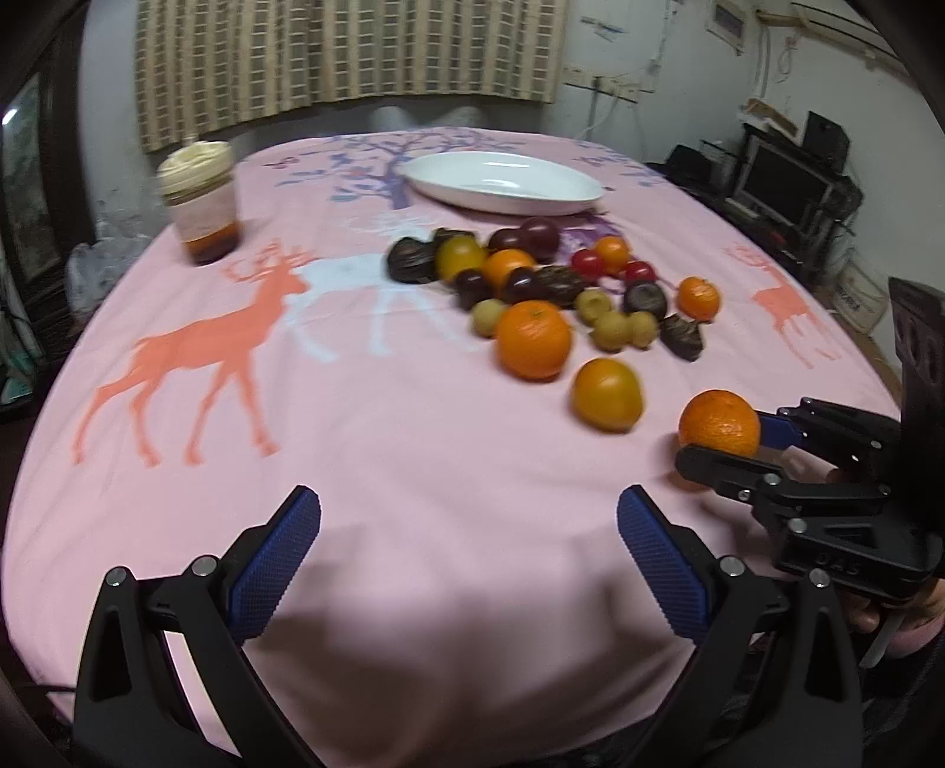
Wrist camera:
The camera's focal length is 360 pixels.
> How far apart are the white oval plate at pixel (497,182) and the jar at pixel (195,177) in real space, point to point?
379 millimeters
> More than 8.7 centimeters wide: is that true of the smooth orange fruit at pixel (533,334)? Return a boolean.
False
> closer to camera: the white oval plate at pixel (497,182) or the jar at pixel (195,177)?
The jar
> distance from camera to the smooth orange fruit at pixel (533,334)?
189 millimeters
